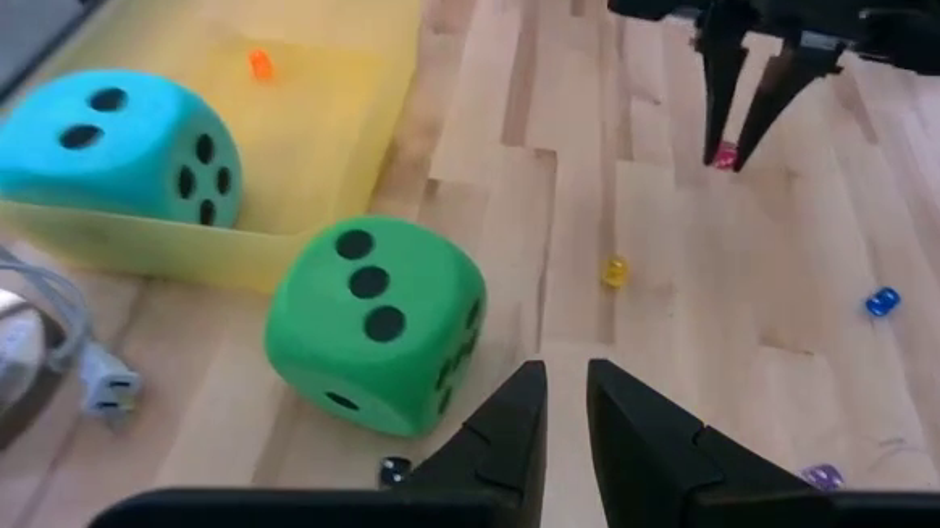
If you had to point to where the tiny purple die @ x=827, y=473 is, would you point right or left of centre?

right

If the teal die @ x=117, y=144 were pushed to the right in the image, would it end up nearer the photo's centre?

yes

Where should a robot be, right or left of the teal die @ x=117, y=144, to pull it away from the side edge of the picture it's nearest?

right

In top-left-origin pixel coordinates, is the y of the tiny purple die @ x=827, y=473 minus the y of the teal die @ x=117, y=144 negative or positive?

positive

